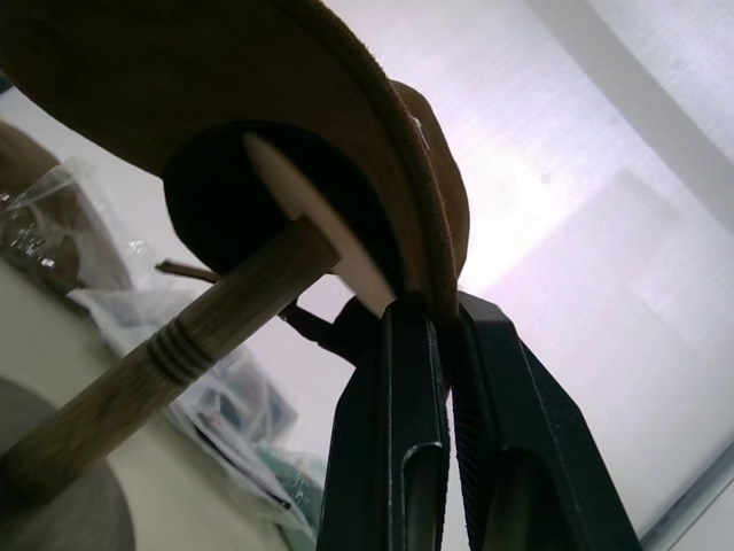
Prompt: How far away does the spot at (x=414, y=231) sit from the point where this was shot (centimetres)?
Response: The camera is 8.6 cm from the spot at (x=414, y=231).

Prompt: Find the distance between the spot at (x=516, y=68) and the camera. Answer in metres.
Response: Close to 0.709 m.

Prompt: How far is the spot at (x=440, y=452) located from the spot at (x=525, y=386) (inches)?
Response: My estimate is 0.6 in.

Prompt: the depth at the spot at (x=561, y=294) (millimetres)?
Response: I'd estimate 705 mm.

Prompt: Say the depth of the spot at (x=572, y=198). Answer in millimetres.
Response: Around 709 mm.

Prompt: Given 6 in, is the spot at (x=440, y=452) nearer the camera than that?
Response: yes

